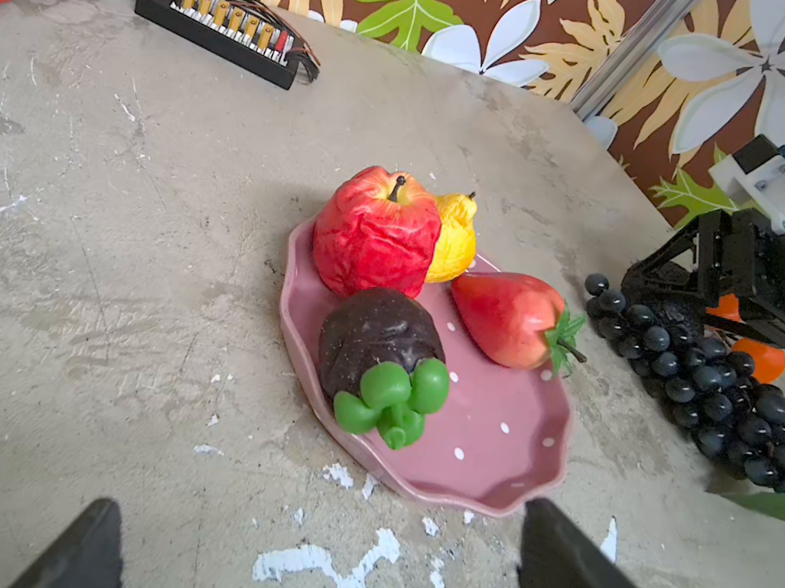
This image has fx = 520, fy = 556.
Camera-to-red strawberry at (511,306) range? Answer in a sentence.
From the lens, the red strawberry at (511,306) is about 12.1 in away.
How far would the fingers have to move in a straight line to touch the red apple at (379,227)? Answer in a sentence.
The red apple at (379,227) sits 7.1 in from the gripper's fingertips.
How far is the red strawberry at (511,306) displaced sideways from the gripper fingers? Answer in a sentence.
The left/right gap between the gripper fingers and the red strawberry at (511,306) measures 4.5 in to the right.
